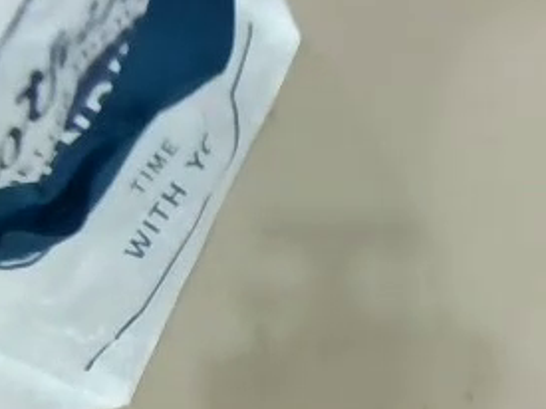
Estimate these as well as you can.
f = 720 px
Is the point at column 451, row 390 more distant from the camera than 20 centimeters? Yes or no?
Yes.
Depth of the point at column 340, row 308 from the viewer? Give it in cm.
40.2 centimeters.
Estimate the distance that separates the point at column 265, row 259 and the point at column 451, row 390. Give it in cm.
13.1 centimeters.
